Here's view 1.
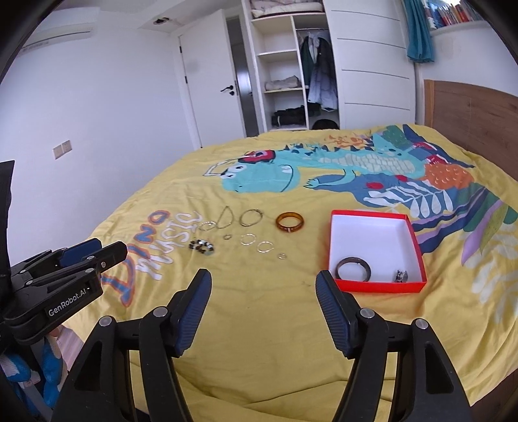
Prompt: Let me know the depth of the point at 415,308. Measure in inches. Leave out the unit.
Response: 10.3

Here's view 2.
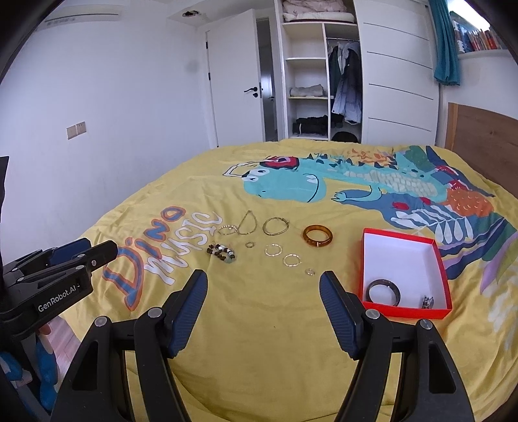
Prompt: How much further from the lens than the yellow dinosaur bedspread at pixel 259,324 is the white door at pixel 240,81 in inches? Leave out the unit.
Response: 56.7

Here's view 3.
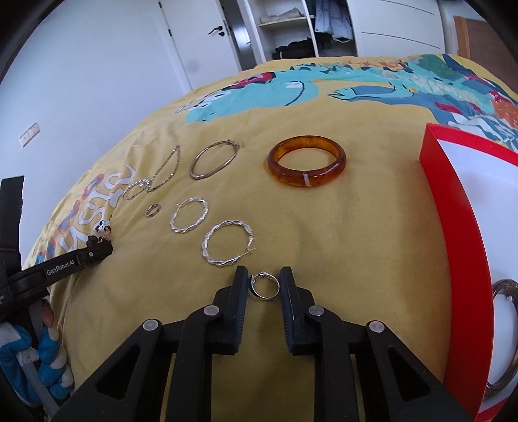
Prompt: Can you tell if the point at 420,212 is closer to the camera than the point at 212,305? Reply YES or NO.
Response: NO

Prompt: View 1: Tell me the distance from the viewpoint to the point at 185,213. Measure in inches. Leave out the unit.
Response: 25.2

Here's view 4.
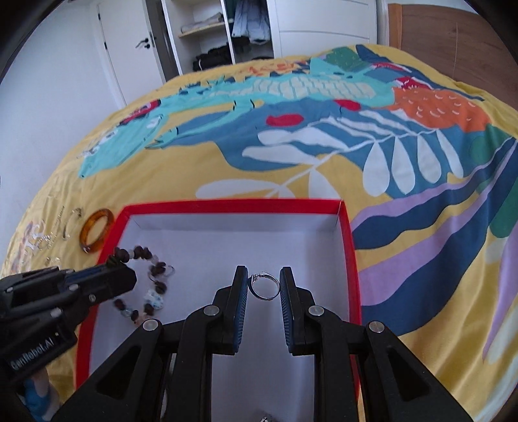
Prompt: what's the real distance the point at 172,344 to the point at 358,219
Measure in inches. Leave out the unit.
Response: 6.6

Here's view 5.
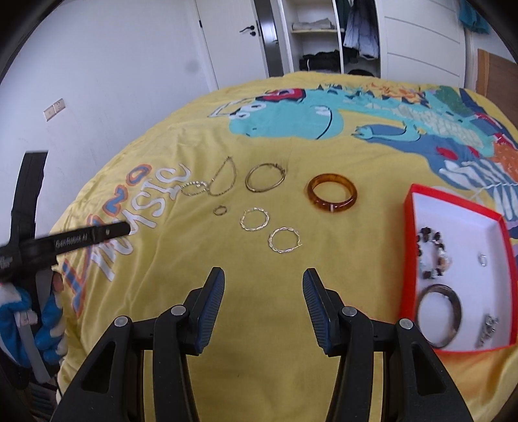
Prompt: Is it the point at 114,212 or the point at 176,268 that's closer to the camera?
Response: point at 176,268

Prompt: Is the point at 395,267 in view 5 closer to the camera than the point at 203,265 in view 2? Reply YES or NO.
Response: YES

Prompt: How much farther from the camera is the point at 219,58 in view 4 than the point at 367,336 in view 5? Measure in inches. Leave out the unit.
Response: 40.2

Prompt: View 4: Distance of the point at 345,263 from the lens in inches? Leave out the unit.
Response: 4.8

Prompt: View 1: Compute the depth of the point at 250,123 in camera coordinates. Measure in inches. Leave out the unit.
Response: 78.4

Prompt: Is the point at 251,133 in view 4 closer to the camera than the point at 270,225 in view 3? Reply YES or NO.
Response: NO

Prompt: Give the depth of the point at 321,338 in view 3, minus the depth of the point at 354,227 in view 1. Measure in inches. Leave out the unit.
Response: -15.8

